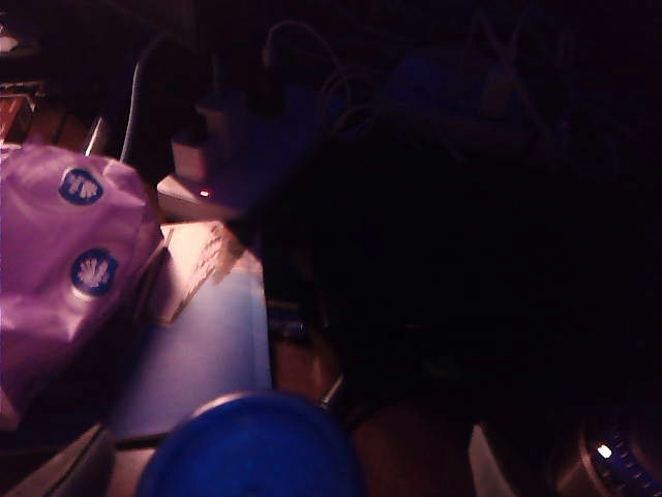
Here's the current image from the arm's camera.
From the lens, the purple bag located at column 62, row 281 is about 22.9 centimetres away.
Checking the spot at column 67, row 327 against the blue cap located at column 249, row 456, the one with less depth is the blue cap located at column 249, row 456.
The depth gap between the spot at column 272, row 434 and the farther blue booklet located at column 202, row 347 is 17.8 centimetres.
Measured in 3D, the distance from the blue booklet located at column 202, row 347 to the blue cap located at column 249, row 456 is 19.0 centimetres.
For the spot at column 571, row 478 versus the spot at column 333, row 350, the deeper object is the spot at column 333, row 350.
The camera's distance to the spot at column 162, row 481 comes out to 8.6 centimetres.
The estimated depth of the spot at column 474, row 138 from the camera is 48.0 centimetres.
